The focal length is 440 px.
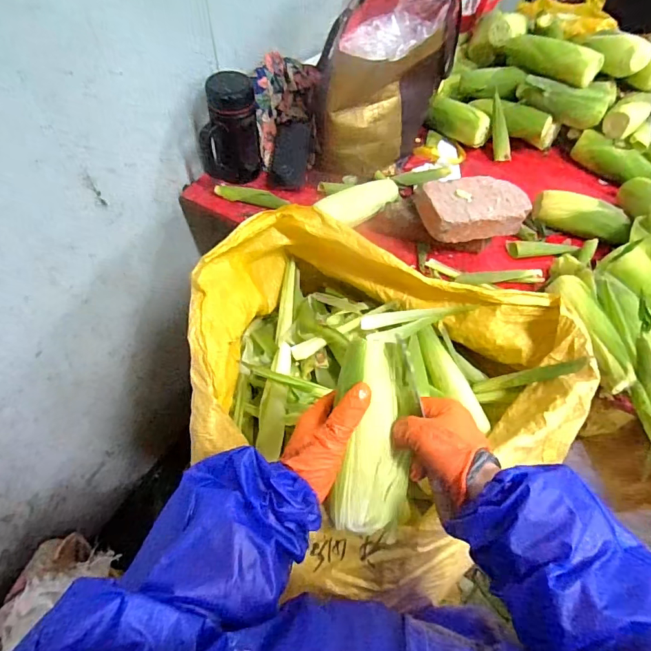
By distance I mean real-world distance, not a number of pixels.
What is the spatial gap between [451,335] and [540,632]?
473 millimetres

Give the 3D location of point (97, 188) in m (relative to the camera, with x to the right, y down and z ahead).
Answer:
(-0.368, -0.221, 0.701)

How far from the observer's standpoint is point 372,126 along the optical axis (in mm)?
819

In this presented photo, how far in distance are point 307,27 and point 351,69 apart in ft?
1.114

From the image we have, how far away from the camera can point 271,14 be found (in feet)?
2.806

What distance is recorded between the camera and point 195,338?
529mm

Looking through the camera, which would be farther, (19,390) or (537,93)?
(537,93)

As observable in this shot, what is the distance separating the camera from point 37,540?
976 millimetres

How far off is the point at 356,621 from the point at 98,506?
105.4 centimetres

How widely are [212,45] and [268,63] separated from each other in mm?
131

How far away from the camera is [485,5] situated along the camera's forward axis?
3.634 feet

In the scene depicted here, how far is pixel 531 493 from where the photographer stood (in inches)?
13.09

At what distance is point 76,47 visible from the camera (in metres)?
0.581

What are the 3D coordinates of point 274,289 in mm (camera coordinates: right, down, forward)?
(-93, -65, 796)

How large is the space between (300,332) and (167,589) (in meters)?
0.466

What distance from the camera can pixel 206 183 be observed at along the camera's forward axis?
86.1cm

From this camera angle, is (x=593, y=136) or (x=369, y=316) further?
(x=593, y=136)

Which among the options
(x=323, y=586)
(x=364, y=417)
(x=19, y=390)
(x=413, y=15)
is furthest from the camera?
(x=413, y=15)

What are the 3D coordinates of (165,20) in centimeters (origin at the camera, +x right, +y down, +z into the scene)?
(-24.9, -47.4, 67.6)

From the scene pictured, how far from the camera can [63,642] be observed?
0.926 ft

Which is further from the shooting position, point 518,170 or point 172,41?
point 518,170

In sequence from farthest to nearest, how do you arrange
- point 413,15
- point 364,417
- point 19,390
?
point 413,15 > point 19,390 > point 364,417

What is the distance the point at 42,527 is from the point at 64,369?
0.430 meters
